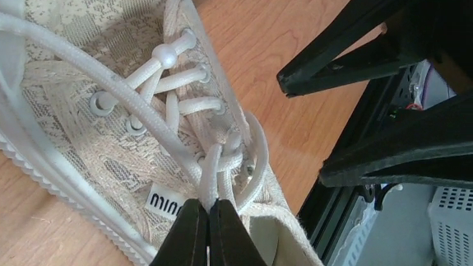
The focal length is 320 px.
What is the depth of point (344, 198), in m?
0.37
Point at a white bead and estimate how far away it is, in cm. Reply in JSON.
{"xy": [164, 53], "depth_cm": 12.3}
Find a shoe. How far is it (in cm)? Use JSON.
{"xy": [82, 63], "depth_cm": 9.3}
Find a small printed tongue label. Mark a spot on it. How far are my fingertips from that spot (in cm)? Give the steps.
Where the fingertips would meet: pixel (209, 219), depth: about 9.5 cm
Small printed tongue label: pixel (164, 202), depth: about 12.7 cm
Ahead = object depth - fingertip depth = 12.7 - 9.5 = 3.2 cm
Right of the fingertips: about -1.7 cm
Down from the fingertips: about 0.5 cm
Straight-line distance = sqrt(ahead^2 + right^2 + down^2) = sqrt(3.2^2 + (-1.7)^2 + 0.5^2) = 3.7 cm
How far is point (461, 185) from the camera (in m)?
0.13
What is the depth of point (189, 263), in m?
0.06
